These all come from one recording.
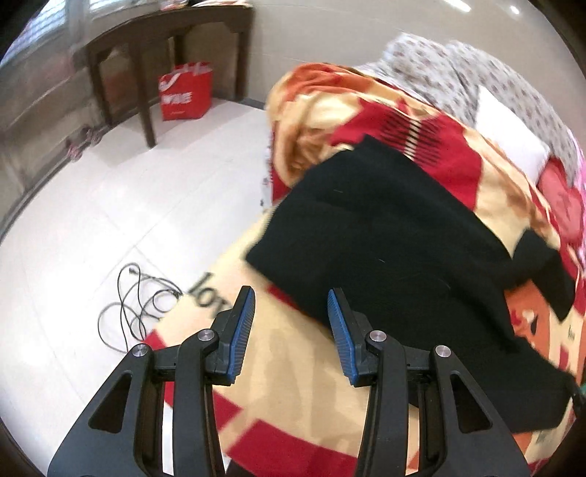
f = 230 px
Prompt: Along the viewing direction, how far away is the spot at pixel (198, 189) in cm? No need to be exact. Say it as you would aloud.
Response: Ninety-one centimetres

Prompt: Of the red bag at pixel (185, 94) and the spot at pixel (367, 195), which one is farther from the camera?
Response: The red bag at pixel (185, 94)

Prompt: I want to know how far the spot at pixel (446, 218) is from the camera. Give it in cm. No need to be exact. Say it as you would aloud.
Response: Nineteen centimetres

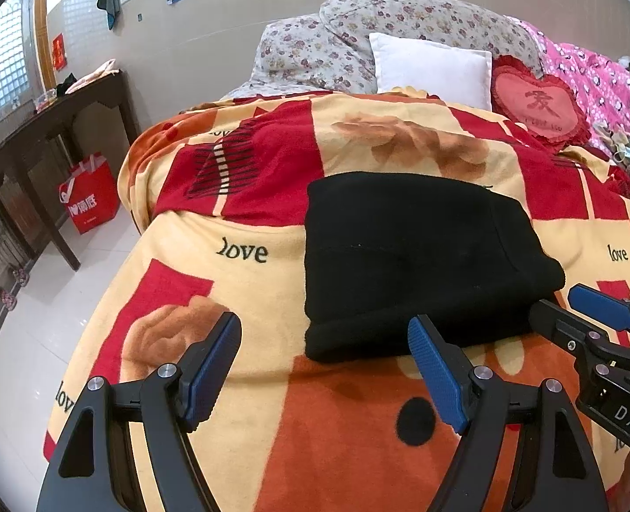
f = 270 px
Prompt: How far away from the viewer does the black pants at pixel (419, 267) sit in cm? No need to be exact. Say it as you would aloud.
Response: Seventeen centimetres

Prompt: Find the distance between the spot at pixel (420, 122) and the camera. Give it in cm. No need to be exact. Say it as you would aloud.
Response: Thirty-six centimetres

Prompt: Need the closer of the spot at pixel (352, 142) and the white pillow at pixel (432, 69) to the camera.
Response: The spot at pixel (352, 142)

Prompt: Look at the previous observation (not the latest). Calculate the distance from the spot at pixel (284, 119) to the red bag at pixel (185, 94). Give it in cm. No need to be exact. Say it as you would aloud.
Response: One hundred sixteen centimetres

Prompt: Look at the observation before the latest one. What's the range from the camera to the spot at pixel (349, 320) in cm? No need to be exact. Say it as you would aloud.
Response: Nine centimetres

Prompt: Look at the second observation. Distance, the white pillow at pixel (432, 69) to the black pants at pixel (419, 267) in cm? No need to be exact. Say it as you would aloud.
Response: Seventy-three centimetres

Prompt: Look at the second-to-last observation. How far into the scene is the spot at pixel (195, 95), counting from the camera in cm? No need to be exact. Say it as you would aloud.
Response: One hundred thirteen centimetres

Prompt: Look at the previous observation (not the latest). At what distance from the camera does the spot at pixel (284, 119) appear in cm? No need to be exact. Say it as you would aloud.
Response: Forty centimetres

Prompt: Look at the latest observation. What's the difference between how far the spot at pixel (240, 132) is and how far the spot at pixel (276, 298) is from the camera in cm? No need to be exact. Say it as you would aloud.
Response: Ten centimetres

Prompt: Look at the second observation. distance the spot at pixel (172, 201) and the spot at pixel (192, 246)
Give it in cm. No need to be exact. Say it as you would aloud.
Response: Eleven centimetres

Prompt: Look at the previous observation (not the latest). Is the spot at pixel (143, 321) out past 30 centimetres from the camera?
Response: Yes

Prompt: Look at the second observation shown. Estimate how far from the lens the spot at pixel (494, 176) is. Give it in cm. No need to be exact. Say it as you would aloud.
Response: Twenty-six centimetres

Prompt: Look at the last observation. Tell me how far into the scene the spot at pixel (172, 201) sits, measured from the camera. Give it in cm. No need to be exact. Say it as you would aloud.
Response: Thirty-two centimetres

